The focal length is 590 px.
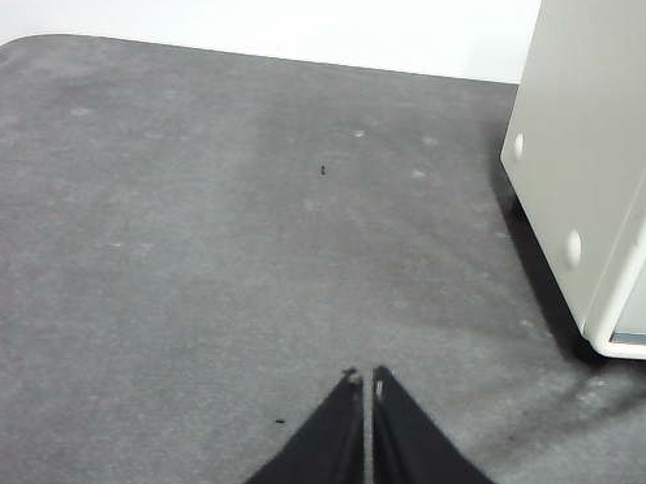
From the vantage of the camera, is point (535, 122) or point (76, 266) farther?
point (535, 122)

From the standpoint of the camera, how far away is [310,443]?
88 millimetres

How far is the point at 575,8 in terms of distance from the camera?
31.4cm

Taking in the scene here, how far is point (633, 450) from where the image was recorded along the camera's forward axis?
254 mm

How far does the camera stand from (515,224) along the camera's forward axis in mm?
413

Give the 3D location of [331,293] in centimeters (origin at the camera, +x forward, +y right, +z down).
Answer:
(33.5, 0.5, 2.9)

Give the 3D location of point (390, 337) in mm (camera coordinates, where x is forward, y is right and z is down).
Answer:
(308, 35, 50)

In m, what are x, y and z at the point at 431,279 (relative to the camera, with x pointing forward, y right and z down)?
(0.352, 0.066, 0.022)

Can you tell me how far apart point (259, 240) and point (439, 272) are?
0.114m

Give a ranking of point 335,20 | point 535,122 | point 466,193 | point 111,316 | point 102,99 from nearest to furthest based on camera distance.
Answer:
point 111,316 → point 535,122 → point 466,193 → point 102,99 → point 335,20

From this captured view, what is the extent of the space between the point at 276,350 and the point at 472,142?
0.323 meters

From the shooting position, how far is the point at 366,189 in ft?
1.457

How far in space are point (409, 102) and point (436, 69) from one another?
0.357 ft

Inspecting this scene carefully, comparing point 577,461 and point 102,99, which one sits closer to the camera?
point 577,461

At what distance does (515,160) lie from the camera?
40.0 centimetres

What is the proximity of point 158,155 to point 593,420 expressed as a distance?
353 millimetres

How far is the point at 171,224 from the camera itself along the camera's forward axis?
38.3cm

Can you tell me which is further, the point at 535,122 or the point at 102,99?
the point at 102,99

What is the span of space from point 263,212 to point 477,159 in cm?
20.7

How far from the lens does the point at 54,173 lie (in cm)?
42.9

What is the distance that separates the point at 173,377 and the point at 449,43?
1.761ft

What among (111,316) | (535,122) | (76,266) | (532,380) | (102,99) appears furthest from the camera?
(102,99)

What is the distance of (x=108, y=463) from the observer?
23.8 cm
